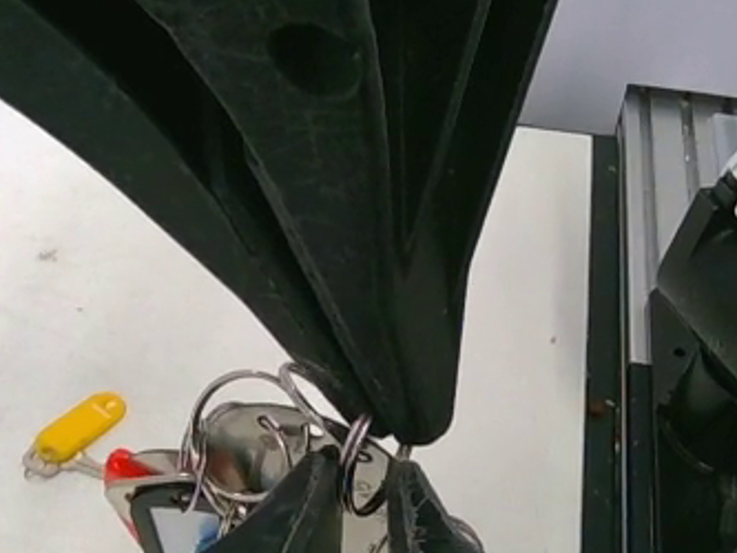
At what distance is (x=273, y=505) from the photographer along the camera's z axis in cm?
11.5

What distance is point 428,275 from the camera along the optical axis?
0.406 ft

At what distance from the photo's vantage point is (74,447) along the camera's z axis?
0.421m

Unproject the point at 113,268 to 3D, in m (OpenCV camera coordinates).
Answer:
(-0.148, -0.004, 0.515)

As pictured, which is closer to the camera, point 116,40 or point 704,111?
point 116,40

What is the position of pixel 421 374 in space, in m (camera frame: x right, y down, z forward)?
(0.008, 0.014, 0.126)

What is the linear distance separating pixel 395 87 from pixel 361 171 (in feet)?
0.064

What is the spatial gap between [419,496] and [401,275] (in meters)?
0.031

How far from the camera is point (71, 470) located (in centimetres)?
41.6

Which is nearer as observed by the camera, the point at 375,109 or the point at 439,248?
the point at 375,109

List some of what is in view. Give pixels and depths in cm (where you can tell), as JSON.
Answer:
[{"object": "loose yellow-headed key", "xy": [80, 428], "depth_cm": 42.8}, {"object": "thin silvery metal keyring", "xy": [359, 465]}]

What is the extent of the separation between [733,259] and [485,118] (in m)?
0.235

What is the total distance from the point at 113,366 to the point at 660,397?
0.286 m

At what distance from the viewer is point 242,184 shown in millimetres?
106

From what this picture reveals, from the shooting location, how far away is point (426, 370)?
0.416ft

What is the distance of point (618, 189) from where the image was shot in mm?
581

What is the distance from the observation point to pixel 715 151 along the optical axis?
60.0cm

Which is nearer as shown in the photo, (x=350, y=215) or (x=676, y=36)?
(x=350, y=215)
